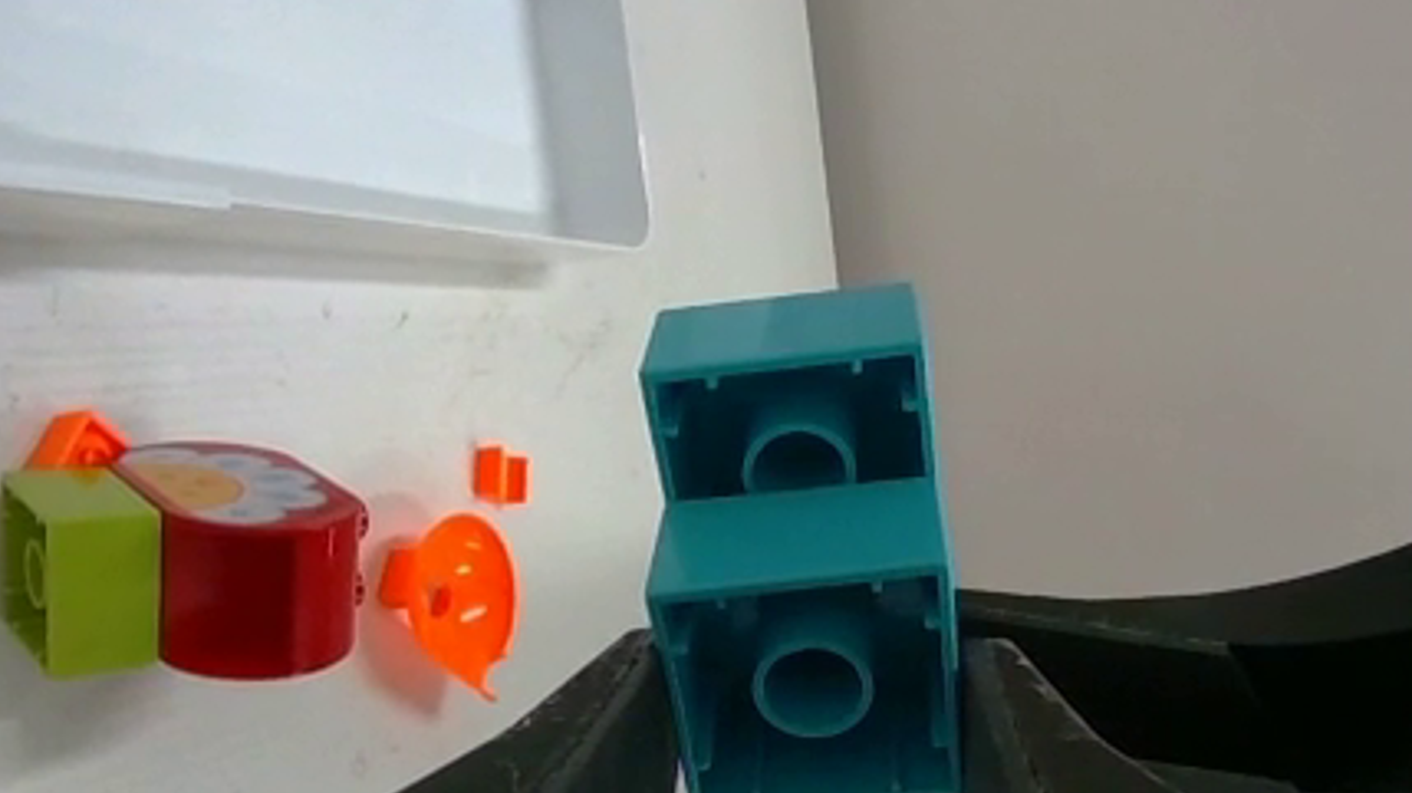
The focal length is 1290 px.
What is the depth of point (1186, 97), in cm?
73.4
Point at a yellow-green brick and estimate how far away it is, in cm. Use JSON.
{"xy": [80, 528], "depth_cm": 23.4}
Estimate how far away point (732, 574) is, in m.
0.134
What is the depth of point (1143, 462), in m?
0.770
